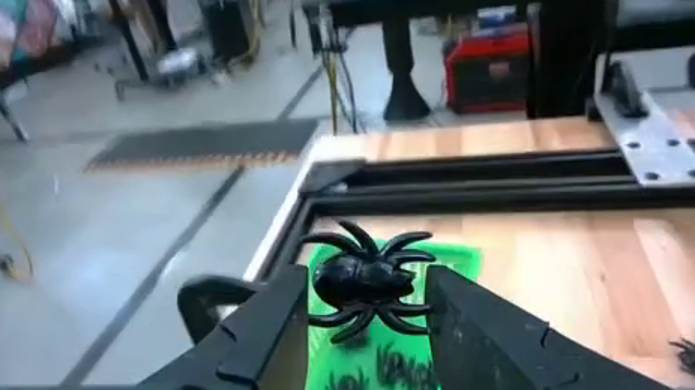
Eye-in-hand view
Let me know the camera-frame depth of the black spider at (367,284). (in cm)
I'd say 11.1 cm.
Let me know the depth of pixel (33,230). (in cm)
I'd say 239.1 cm.
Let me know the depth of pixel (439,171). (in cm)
I'd say 48.2 cm.
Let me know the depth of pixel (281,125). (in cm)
I'd say 292.4 cm.
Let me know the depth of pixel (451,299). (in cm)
I'd say 9.0 cm.
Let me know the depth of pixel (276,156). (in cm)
I'd say 258.5 cm.
